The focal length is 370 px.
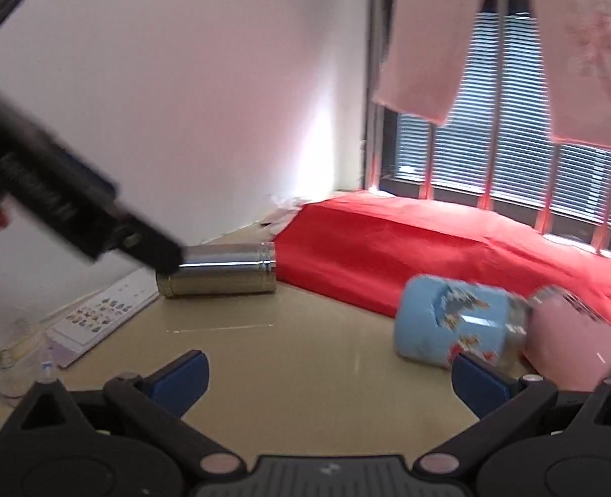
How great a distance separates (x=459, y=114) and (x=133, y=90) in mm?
602

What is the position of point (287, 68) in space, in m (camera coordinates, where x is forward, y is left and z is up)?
(0.682, 0.040, 0.358)

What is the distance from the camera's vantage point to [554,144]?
1.862ft

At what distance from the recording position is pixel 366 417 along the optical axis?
27.0 centimetres

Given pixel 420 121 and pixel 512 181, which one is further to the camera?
pixel 420 121

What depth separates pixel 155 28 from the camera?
42.5 centimetres

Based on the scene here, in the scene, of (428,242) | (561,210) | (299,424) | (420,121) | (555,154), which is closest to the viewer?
(299,424)

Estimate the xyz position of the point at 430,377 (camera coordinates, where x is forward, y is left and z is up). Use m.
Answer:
(0.308, -0.111, -0.115)

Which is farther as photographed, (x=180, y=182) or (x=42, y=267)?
(x=180, y=182)

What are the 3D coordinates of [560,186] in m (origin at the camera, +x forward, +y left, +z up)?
(0.623, -0.514, 0.134)

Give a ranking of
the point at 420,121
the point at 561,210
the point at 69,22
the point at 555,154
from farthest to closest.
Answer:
the point at 420,121
the point at 561,210
the point at 555,154
the point at 69,22

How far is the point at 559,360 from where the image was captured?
255 millimetres

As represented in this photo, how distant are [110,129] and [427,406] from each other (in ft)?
1.568

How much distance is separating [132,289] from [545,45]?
2.429 ft

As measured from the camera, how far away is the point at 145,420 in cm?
6.8

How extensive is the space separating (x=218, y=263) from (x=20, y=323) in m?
0.276

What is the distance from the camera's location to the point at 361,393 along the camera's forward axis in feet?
0.966

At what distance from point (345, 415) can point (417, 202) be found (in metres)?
0.506

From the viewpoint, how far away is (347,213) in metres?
0.598

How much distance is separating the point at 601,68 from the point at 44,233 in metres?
0.818

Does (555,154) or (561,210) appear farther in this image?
(561,210)

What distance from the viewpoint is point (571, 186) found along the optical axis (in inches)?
24.33

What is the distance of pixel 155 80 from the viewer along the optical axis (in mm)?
457
